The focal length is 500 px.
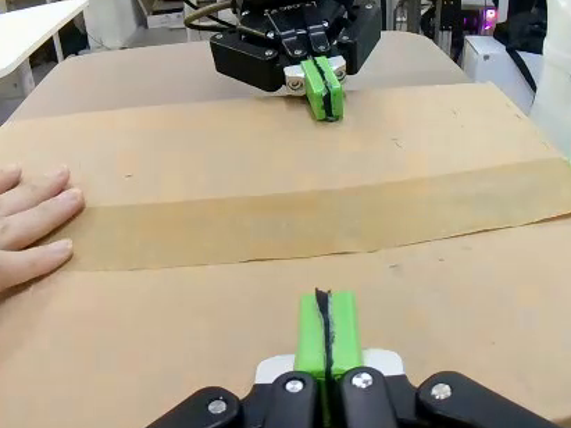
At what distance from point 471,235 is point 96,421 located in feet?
0.53

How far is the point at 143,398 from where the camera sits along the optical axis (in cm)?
14.3

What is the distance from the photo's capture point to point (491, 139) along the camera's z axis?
0.27m

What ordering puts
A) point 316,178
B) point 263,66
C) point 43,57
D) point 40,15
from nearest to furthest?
1. point 316,178
2. point 263,66
3. point 40,15
4. point 43,57

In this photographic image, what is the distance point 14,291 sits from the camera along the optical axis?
0.617ft

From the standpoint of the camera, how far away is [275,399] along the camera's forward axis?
0.10 metres

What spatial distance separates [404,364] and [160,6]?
463.5 cm

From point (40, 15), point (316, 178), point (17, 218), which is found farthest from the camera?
point (40, 15)

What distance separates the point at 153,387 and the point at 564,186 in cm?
20.9

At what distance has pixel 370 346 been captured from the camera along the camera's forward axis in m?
0.16

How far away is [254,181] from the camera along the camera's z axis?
0.24 meters

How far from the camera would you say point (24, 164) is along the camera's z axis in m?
0.27

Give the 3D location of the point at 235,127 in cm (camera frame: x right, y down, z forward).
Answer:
(-3.0, -5.1, 29.4)

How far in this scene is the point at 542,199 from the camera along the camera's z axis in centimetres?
22.2

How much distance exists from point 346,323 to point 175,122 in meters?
0.21

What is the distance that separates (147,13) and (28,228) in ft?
13.77

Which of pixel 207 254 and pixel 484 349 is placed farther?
pixel 207 254

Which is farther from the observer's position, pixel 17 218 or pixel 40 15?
pixel 40 15

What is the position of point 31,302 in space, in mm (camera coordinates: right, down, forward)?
(-99, 36, 178)

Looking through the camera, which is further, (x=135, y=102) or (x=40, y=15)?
(x=40, y=15)

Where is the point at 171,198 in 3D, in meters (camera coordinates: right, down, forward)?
(-0.053, -0.007, 0.229)

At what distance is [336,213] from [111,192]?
10.9cm

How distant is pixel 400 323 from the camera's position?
0.16 metres
